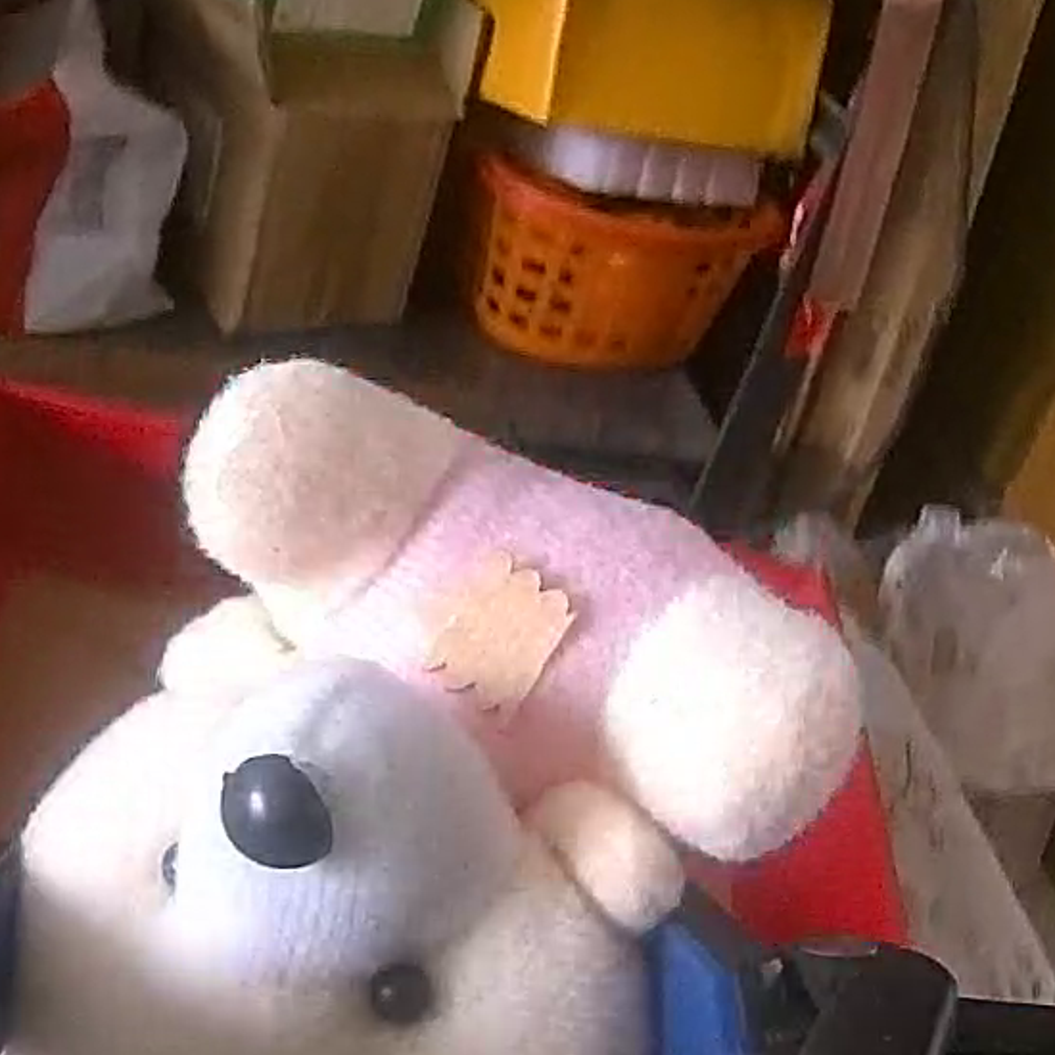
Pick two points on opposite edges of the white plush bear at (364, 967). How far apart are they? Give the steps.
Physical size ≈ 5.5 cm
Edge pixels: (18, 959), (645, 974)
Apparent size = √((645 − 18)² + (974 − 959)²) = 627 px
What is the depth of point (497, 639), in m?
0.129
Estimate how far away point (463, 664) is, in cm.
12.8
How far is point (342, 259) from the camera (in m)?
0.852
